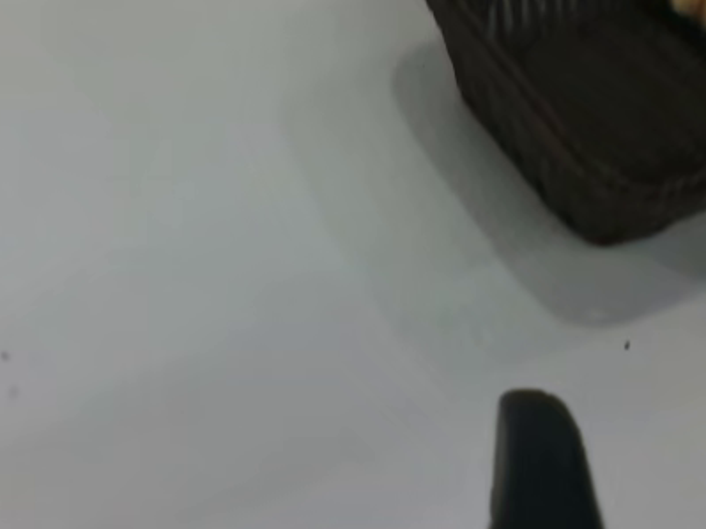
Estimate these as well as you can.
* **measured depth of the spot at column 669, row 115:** 56.0 cm
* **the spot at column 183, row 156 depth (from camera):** 57.9 cm
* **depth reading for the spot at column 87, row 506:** 48.8 cm
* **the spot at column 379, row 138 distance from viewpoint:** 57.9 cm
